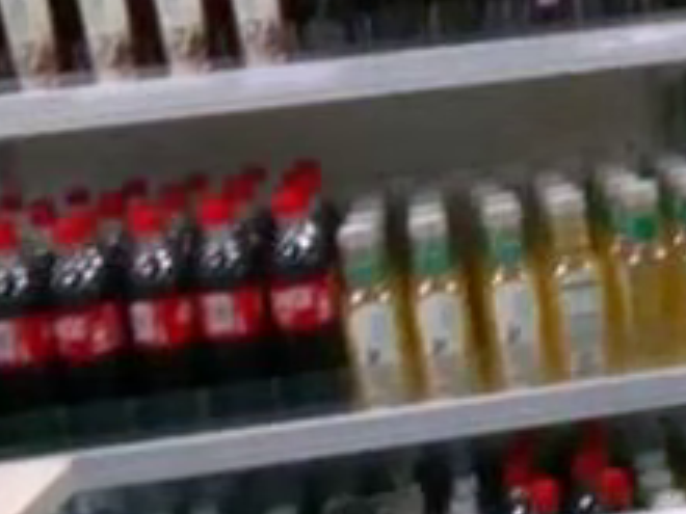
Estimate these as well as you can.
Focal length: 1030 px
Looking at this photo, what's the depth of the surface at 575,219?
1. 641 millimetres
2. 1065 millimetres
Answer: 2.
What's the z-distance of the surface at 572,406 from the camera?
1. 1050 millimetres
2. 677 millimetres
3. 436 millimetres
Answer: 1.
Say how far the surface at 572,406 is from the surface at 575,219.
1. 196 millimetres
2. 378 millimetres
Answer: 1.
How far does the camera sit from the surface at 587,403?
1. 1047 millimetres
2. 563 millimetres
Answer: 1.
